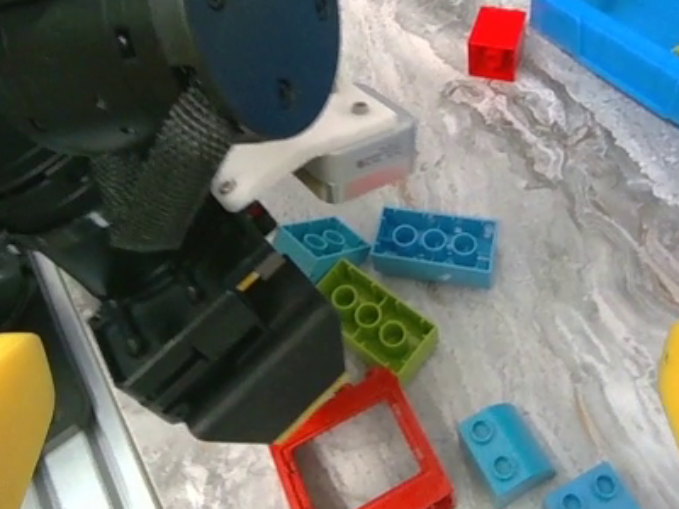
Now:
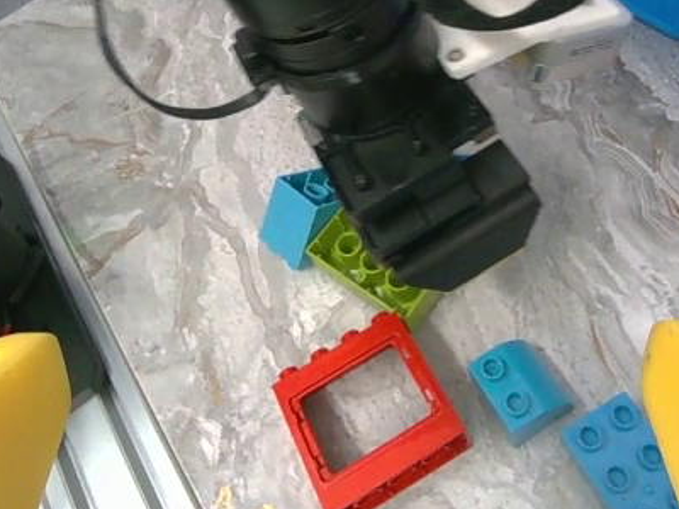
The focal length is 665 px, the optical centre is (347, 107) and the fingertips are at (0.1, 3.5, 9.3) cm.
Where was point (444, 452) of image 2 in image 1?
out of view
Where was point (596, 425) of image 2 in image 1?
[579, 493]
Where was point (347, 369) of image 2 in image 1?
[337, 421]
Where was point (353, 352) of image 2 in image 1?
[345, 405]
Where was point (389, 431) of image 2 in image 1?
[375, 487]
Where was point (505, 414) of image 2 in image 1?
[492, 477]
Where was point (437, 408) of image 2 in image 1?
[426, 466]
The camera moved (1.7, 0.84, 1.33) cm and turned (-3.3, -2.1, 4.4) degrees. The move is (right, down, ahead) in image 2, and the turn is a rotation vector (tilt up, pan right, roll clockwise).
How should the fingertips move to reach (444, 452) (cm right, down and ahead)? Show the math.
Match in image 1: out of view, so can't triangulate
Depth by eye ≈ 27.4 cm
Right of the camera = (x − centre x) × depth ÷ focal length = (444 − 347) × 27.4 ÷ 665 = 4.0 cm
Down from the camera = (y − centre y) × depth ÷ focal length = (452 − 107) × 27.4 ÷ 665 = 14.2 cm
From the fingertips = (right, down, depth) − fingertips = (4.0, 14.2, 27.4) − (0.1, 3.5, 9.3) = (3.9, 10.7, 18.1) cm
Between the fingers? no
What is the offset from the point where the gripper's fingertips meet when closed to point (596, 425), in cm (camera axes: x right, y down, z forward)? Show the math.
Match in image 1: (579, 493)
Lens distortion: small
Without the rotation = (579, 493) rotated by (3.3, 2.1, -4.4) degrees = (626, 429)
Parallax in x = 626 − 596 = 30 px
Pixels from centre = 626 − 347 = 279 px
Depth = (focal length × move right − pixels from centre × move ahead) ÷ parallax = (665 × 1.7 − 279 × 1.33) ÷ 30 = (1130.5 − 371.07) ÷ 30 = 759.43 ÷ 30 = 25.3 cm
Right of the camera ≈ 9.6 cm
Down from the camera ≈ 12.2 cm
From the fingertips = (right, down, depth) − fingertips = (9.6, 12.2, 25.3) − (0.1, 3.5, 9.3) = (9.5, 8.7, 16.0) cm
Between the fingers? no
